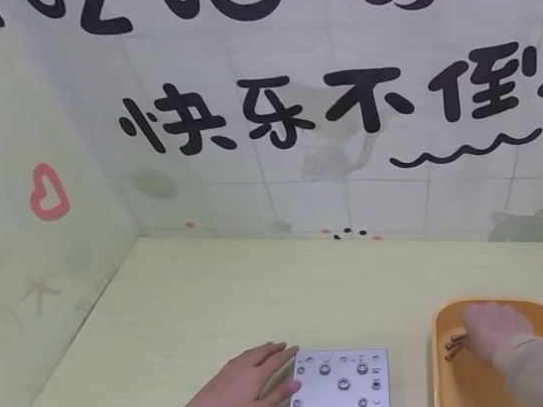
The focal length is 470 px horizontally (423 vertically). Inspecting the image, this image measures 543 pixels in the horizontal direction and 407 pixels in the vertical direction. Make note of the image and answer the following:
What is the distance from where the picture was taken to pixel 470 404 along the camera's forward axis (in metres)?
0.518

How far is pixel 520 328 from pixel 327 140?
0.363 metres

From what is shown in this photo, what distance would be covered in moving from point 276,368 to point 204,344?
160mm

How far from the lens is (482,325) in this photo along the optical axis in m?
0.452

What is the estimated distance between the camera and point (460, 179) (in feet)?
2.152

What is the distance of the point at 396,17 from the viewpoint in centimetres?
51.3

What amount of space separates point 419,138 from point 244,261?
14.23 inches

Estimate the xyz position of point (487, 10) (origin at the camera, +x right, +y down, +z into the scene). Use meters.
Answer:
(0.224, -0.224, 0.482)

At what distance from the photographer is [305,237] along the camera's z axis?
2.669ft

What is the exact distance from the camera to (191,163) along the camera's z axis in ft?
2.388

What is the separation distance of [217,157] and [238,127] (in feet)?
0.228

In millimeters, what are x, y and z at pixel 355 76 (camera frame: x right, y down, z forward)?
(101, -168, 575)

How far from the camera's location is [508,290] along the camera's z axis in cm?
62.7

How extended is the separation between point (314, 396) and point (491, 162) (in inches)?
16.27

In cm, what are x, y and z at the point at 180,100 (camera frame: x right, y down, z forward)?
(-11.1, -14.2, 64.7)

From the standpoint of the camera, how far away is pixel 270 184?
2.424 feet

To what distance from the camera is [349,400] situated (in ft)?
1.681
